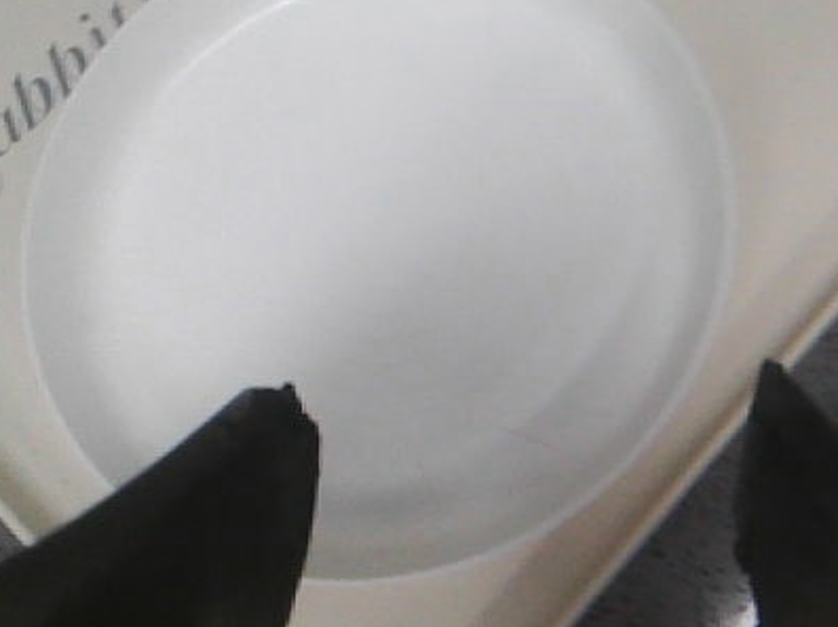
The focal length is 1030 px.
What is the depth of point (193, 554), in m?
0.089
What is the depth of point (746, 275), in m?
0.280
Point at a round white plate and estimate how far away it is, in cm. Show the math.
Pixel: (395, 167)
Edges: (77, 91), (690, 375)
Size in the image = √((690 - 77)² + (375 - 91)²) = 676 px
Real size ≈ 18.1 cm
Depth = focal length · real size / size in the image = 1030 · 18.1 / 676 = 27.6 cm
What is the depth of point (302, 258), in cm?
28.4
